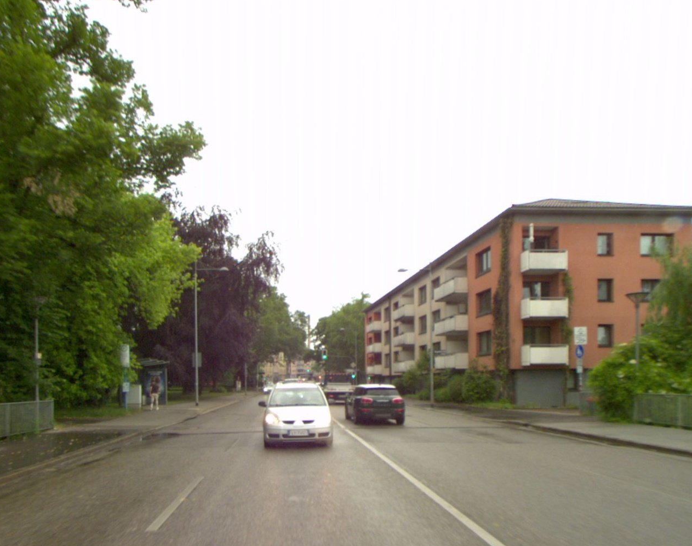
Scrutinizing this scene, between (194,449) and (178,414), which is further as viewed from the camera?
(178,414)

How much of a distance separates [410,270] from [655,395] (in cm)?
1764

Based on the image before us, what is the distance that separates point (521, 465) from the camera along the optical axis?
9576mm

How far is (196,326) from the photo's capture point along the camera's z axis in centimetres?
3811

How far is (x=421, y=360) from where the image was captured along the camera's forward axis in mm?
48349

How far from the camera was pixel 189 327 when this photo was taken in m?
37.5

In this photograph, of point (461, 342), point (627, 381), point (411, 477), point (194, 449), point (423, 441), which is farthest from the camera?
point (461, 342)

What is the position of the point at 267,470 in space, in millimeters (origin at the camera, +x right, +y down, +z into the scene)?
(-1474, 3674, 8755)

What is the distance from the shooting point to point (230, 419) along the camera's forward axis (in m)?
21.6

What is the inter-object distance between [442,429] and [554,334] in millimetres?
17140

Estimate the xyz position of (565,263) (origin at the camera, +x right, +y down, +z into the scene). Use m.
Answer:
(12.44, -0.25, 31.31)

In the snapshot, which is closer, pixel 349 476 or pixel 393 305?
pixel 349 476

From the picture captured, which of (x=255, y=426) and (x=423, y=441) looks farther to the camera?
(x=255, y=426)

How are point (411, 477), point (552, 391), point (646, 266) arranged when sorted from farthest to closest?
point (646, 266) > point (552, 391) > point (411, 477)

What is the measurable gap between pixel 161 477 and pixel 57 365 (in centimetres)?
1676

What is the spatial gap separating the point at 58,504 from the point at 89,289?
1619cm

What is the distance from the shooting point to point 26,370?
14.9 meters

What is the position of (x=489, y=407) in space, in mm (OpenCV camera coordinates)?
(8427, 8045, 29751)

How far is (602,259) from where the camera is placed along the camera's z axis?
107 ft

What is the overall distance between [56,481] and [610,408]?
17523 mm

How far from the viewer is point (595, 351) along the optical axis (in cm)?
3136

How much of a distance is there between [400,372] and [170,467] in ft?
150

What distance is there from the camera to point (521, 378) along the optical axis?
30.7 metres
